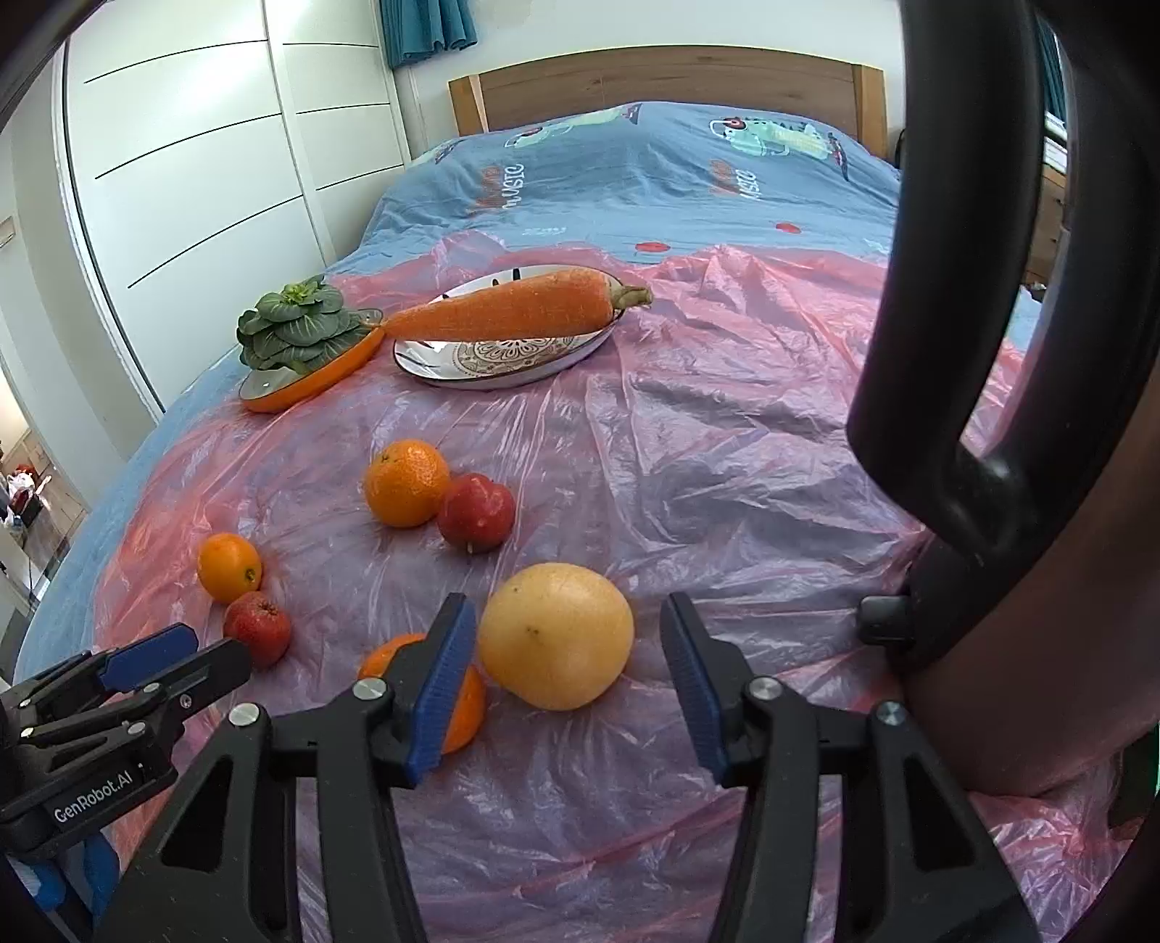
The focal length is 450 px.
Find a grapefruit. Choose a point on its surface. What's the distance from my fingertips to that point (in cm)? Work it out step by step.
Where the fingertips would meet: at (570, 610), depth ≈ 12.9 cm
Grapefruit: at (553, 640), depth ≈ 12.8 cm
Ahead = object depth - fingertip depth = 12.8 - 12.9 = -0.1 cm
Right of the fingertips ≈ -0.5 cm
Down from the fingertips ≈ 0.9 cm
Distance = √(ahead² + right² + down²) = √((-0.1)² + (-0.5)² + 0.9²) = 1.0 cm
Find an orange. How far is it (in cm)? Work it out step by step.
Location: (408, 476)
Edge pixels: (387, 524), (422, 441)
Size in pixels = √((422 - 387)² + (524 - 441)²) = 90 px
Physical size ≈ 4.4 cm
Distance from the camera = focal length × physical size / size in pixels = 450 × 4.4 / 90 = 22.0 cm
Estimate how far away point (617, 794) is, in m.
0.115
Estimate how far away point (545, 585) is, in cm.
13.9
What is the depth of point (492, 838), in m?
0.109
